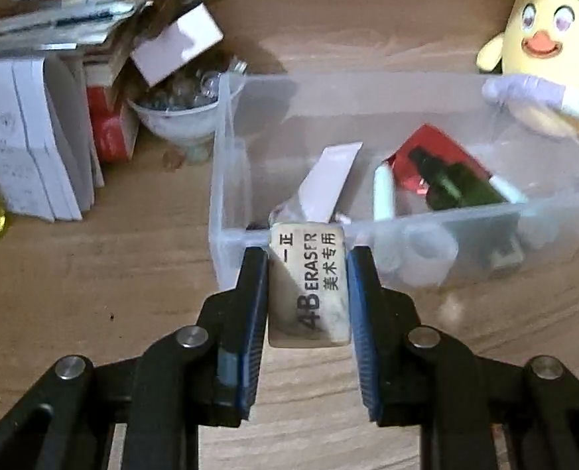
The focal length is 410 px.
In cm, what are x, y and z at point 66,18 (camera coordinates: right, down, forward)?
(-16.3, -14.5, 22.9)

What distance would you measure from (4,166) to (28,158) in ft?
0.104

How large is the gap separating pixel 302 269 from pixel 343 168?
0.195 meters

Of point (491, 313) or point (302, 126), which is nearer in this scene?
point (491, 313)

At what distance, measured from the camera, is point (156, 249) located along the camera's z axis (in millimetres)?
276

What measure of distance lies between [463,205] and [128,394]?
0.777 ft

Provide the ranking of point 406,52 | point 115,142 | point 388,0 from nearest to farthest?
point 115,142 → point 388,0 → point 406,52

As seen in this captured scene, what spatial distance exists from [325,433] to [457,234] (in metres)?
0.125

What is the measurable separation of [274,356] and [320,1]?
321 millimetres

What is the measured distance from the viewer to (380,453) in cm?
18.5

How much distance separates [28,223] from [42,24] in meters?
0.156

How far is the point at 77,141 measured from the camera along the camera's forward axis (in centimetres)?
27.0

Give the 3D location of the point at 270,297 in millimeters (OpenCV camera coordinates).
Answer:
(-6, 19, 120)

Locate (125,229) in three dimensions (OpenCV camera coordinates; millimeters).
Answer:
(-122, -1, 288)

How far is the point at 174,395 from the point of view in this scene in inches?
2.59

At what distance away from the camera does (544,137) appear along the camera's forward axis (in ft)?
0.909

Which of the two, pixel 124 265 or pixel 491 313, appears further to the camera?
pixel 124 265

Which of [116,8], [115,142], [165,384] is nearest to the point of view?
[165,384]

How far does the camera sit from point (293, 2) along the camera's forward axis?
1.134ft

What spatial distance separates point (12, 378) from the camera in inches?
7.84

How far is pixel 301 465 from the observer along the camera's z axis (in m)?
0.182

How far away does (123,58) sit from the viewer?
284mm

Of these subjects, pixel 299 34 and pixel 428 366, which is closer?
pixel 428 366
